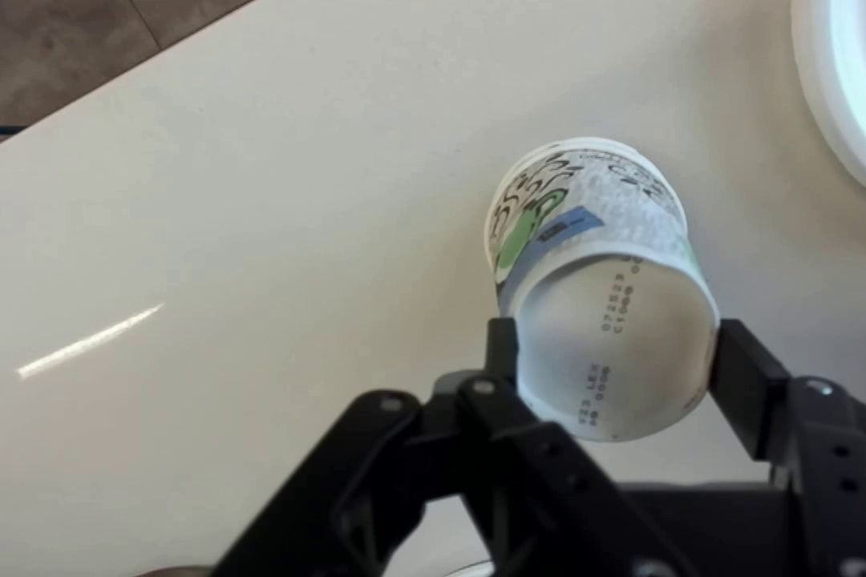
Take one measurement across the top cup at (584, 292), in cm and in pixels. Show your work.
True size ≈ 5.5 cm
Edges: (501, 312), (697, 266)
Size in pixels = sqrt((697 - 501)^2 + (312 - 266)^2) = 201 px
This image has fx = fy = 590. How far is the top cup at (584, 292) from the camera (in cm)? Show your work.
Depth = focal length * true size / size in pixels = 590 * 5.5 / 201 = 16.1 cm
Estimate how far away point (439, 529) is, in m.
0.373
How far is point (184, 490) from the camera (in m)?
0.366
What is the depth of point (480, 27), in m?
0.262
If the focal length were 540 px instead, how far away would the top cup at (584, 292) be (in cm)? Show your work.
Depth = focal length * true size / size in pixels = 540 * 5.5 / 201 = 14.8 cm
